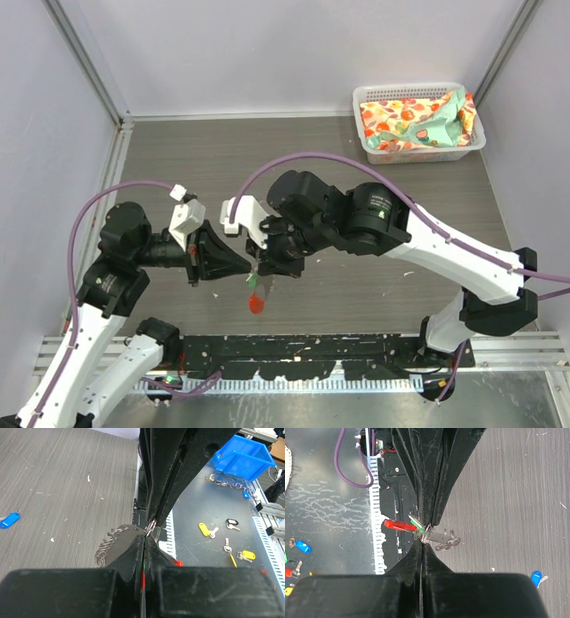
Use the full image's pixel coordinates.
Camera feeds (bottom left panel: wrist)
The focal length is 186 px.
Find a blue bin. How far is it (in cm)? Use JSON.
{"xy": [243, 456], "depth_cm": 75.5}
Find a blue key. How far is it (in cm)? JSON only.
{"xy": [9, 519], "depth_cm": 43.7}
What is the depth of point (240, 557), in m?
0.57
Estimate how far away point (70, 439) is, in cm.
67.7
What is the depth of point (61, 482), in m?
0.55
